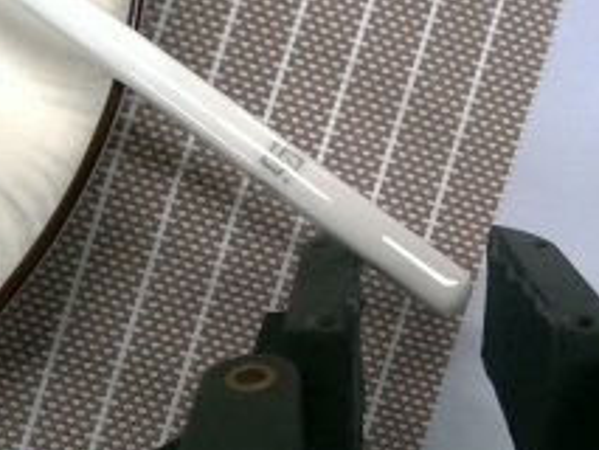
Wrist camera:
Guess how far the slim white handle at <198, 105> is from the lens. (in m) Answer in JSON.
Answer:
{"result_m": 0.087}
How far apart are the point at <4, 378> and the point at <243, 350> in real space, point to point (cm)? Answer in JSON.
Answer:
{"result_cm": 4.7}
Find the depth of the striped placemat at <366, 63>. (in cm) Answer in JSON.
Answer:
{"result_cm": 12.5}
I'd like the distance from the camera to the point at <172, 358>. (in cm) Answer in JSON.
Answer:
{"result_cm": 12.5}
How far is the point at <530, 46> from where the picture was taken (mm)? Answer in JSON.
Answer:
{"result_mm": 124}
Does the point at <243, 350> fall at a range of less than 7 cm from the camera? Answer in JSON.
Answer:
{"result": false}
